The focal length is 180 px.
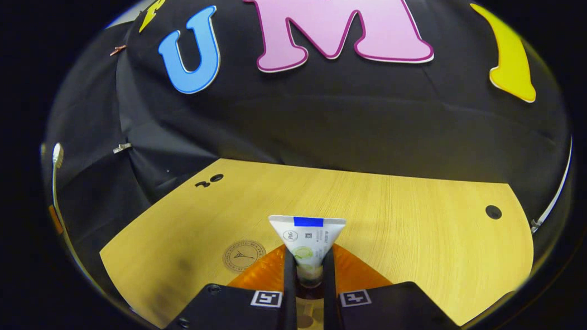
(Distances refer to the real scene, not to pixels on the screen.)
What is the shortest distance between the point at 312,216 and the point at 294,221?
270mm

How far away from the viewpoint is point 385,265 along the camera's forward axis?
0.214m

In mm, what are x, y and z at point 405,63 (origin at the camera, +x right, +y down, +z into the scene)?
(206, -219, 236)

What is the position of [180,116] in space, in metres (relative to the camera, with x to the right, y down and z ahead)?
(-0.466, -0.223, 0.600)

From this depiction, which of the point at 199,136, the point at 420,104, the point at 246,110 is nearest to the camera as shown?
the point at 420,104

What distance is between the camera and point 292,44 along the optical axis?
0.296 metres

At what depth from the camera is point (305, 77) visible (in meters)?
0.344

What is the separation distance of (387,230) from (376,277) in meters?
0.252

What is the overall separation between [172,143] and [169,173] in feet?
0.633

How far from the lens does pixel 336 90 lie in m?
0.338

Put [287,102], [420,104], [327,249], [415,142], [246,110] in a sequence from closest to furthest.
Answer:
1. [327,249]
2. [420,104]
3. [415,142]
4. [287,102]
5. [246,110]

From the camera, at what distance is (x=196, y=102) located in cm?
51.7

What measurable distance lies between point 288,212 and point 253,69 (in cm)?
39.8

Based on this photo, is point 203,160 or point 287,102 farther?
point 203,160

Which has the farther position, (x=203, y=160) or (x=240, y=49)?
(x=203, y=160)

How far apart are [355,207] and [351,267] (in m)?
0.293

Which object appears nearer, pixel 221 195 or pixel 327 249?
pixel 327 249

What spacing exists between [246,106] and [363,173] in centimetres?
38.9

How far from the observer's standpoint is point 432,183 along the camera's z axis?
0.354 m

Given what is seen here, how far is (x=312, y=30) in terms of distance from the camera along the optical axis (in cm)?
25.9

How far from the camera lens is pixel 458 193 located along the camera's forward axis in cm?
28.8

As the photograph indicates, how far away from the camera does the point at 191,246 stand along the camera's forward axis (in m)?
0.327

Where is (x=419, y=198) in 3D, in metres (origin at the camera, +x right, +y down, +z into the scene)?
(0.285, 0.088, 0.326)
